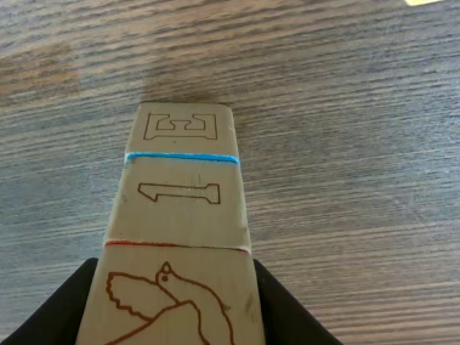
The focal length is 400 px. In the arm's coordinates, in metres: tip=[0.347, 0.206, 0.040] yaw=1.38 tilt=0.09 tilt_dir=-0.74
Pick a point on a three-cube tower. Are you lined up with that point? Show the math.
Three-cube tower: at (180, 188)
Going straight down, the gripper lands at: (181, 161)
Offset right in the picture ≈ 0.001 m
Offset up in the picture ≈ 0.020 m (measured in the arm's xy plane; from this camera angle, the point appears below the landing spot)
Picture right, in the arm's axes = (cos(yaw), sin(yaw)) = (cos(1.38), sin(1.38)) = (0.190, 0.982)
Picture up, in the arm's axes = (-sin(yaw), cos(yaw)) = (-0.982, 0.190)
Move = offset right × picture right + offset up × picture up = 0.001 × (0.190, 0.982) + 0.020 × (-0.982, 0.190) = (-0.019, 0.005) m
Goal = tip + move = (0.347, 0.206) + (-0.019, 0.005) = (0.328, 0.211) m
Distance to move = √((-0.019)² + 0.005²) = 0.01965 m
Lined up (within 0.02 m)? 0.01965 < 0.02, so yes
